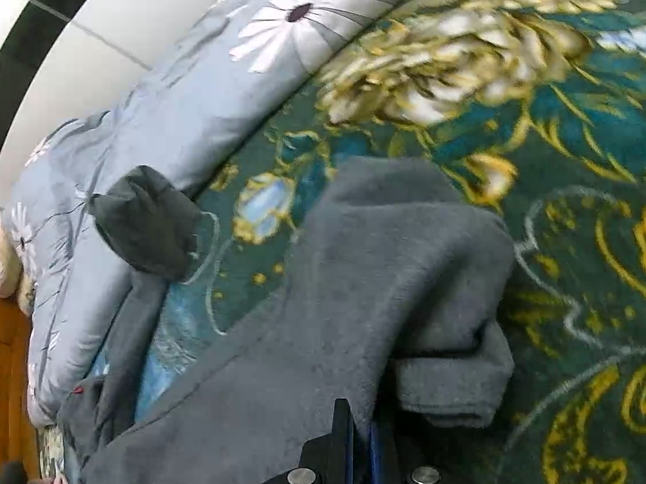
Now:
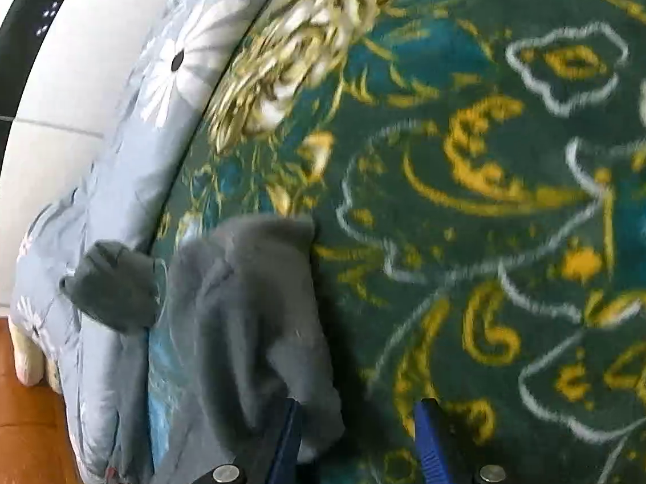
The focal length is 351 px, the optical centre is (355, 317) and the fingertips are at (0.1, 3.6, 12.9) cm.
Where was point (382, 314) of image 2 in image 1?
[551, 365]
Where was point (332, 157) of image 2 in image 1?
[512, 187]
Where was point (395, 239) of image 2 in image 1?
[579, 299]
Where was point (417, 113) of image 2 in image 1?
[612, 188]
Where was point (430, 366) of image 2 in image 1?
[586, 424]
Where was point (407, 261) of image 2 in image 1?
[588, 323]
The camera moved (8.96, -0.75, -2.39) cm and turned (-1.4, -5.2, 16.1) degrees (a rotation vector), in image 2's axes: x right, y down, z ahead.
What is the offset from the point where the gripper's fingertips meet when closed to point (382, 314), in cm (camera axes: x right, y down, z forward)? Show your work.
In image 1: (551, 365)
Lens distortion: too large to triangulate
Depth by eye ≈ 15.3 cm
Right of the camera = (x - centre x) * depth / focal length = (382 - 355) * 15.3 / 351 = 1.2 cm
Down from the camera = (y - centre y) * depth / focal length = (314 - 317) * 15.3 / 351 = -0.1 cm
Offset = (right, down, depth) - fingertips = (1.2, -0.1, 15.3) - (0.1, 3.6, 12.9) = (1.1, -3.7, 2.4) cm
Between the fingers? no
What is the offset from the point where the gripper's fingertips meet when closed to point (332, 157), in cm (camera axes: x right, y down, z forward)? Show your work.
In image 1: (512, 187)
Lens distortion: too large to triangulate
Depth by eye ≈ 18.2 cm
Right of the camera ≈ -1.3 cm
Down from the camera ≈ -9.0 cm
Offset = (right, down, depth) - fingertips = (-1.3, -9.0, 18.2) - (0.1, 3.6, 12.9) = (-1.4, -12.6, 5.3) cm
Between the fingers? no
